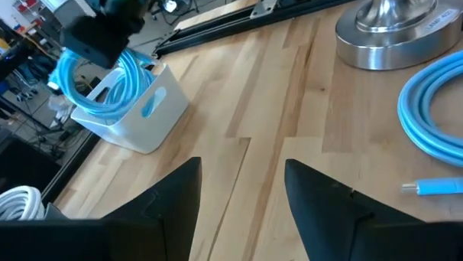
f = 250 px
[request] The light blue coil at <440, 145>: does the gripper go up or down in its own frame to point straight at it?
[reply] Down.
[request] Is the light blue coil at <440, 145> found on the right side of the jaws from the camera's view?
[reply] Yep.
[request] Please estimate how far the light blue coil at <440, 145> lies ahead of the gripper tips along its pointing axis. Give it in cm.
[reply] 7.8cm.
